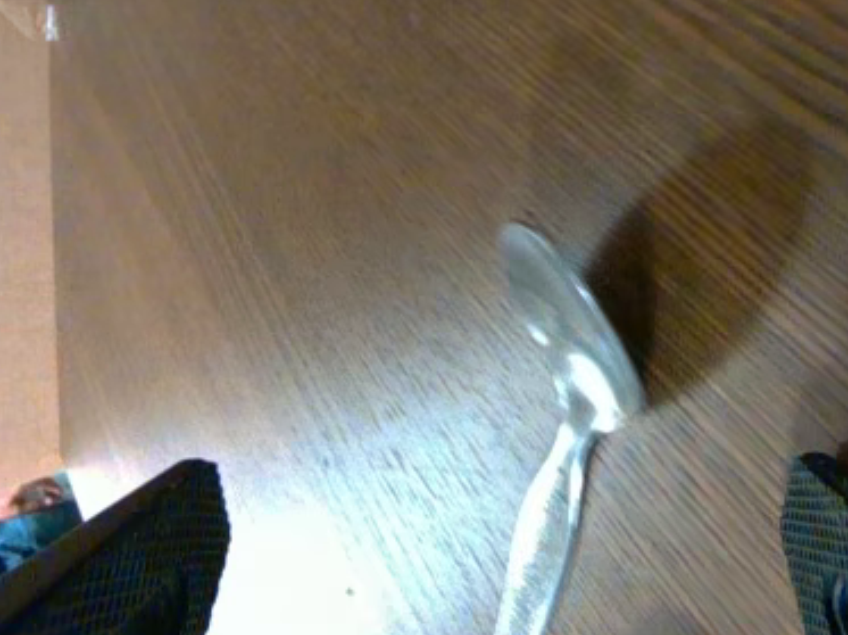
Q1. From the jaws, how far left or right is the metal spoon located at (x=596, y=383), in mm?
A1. right: 15 millimetres

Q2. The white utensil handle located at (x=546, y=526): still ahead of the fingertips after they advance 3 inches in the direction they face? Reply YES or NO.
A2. NO

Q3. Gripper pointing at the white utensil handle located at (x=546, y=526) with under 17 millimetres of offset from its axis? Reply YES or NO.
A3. NO

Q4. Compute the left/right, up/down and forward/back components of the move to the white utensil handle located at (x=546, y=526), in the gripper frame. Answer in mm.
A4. right: 7 millimetres, down: 41 millimetres and forward: 32 millimetres

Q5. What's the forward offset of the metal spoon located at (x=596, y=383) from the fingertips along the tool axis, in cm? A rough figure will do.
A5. 3 centimetres

